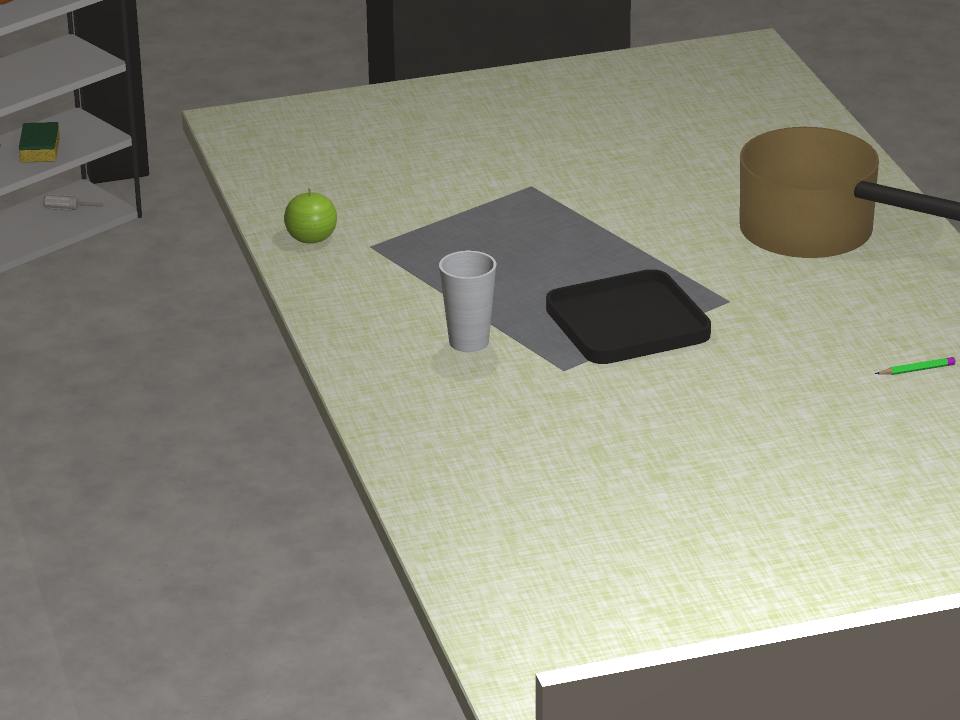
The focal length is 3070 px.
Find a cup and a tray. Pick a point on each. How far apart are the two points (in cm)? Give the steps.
Cup: pixel (468, 298), depth ~ 351.6 cm
Tray: pixel (628, 316), depth ~ 362.0 cm
Offset across the image ~ 18.9 cm
Depth offset = 362.0 - 351.6 = 10.4 cm
Total distance = sqrt(offset across the image**2 + depth offset**2) = sqrt(18.9**2 + 10.4**2) = 21.6 cm
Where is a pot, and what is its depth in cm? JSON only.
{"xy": [817, 192], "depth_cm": 369.4}
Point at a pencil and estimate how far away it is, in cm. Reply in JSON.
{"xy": [919, 366], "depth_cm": 350.7}
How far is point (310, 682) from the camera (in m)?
4.021
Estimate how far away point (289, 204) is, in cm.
377.2
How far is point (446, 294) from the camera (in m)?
3.528
